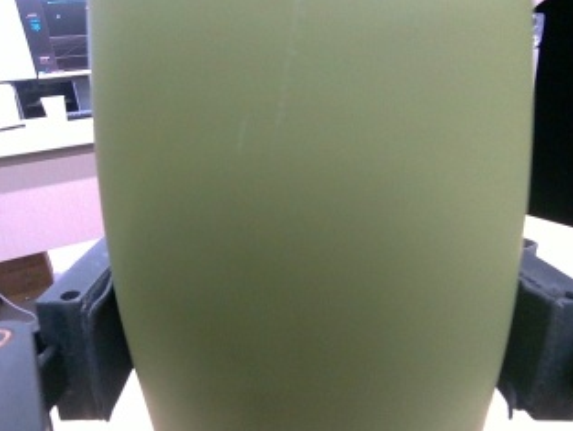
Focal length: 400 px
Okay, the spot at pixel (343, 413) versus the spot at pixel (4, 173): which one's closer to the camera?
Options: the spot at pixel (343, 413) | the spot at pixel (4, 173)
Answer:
the spot at pixel (343, 413)
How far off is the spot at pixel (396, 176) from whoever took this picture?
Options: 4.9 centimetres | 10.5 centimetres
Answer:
4.9 centimetres
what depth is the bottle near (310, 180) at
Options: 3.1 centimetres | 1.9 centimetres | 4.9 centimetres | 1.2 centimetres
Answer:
4.9 centimetres
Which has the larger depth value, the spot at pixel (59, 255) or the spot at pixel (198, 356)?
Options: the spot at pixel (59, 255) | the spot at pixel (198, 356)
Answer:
the spot at pixel (59, 255)
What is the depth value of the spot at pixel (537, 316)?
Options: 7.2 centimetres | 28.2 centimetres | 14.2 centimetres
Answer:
7.2 centimetres
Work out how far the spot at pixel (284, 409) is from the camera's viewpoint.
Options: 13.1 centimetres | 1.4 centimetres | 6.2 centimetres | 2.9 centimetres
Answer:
6.2 centimetres
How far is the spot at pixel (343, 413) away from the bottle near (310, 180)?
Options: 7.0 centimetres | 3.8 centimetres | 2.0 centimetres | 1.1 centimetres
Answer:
3.8 centimetres
